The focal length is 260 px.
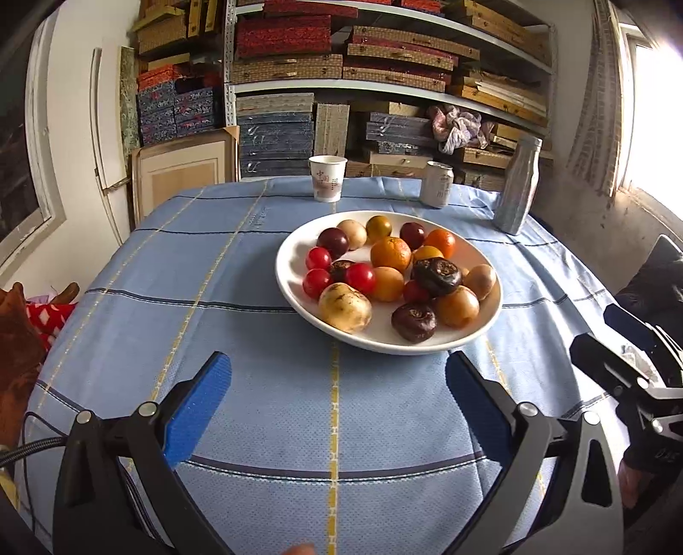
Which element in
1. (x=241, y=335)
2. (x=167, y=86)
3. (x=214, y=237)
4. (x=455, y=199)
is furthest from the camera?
(x=167, y=86)

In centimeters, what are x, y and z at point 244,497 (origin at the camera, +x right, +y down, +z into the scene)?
(-6.2, 14.5, 12.3)

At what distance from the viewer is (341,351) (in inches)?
9.04

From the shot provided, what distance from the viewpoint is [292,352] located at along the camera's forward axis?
0.742ft

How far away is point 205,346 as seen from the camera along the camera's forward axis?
0.728 ft

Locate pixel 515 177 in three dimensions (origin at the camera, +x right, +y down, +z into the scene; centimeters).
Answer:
(34.4, -20.1, 39.3)

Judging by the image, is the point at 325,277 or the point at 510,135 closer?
the point at 325,277

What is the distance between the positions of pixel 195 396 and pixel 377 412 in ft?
0.48

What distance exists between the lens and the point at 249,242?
369 millimetres

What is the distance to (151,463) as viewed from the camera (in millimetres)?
41

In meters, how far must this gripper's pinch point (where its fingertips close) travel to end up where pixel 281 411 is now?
0.09

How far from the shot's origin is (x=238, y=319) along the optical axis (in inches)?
9.95

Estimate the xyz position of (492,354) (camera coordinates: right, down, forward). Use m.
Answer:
(0.156, 0.074, 0.224)

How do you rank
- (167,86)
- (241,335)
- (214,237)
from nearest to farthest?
(241,335) → (214,237) → (167,86)

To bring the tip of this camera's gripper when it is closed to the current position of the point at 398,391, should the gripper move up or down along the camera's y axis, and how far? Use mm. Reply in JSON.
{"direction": "down", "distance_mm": 55}

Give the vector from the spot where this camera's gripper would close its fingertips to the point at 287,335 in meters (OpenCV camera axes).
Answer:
(-0.047, 0.016, 0.110)

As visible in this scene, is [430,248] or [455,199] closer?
[430,248]

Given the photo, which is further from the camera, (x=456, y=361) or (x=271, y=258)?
(x=271, y=258)

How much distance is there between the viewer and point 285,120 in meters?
1.12

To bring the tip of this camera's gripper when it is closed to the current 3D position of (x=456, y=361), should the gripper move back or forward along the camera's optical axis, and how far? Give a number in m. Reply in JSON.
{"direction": "back", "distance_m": 0.031}

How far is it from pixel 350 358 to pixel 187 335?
162 millimetres

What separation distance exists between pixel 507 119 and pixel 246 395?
1691 mm

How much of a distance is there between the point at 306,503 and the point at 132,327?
0.819 ft

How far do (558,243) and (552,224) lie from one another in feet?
4.19

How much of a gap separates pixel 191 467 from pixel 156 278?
25.1 centimetres

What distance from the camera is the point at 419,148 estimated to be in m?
1.22

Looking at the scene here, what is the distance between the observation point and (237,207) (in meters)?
0.48
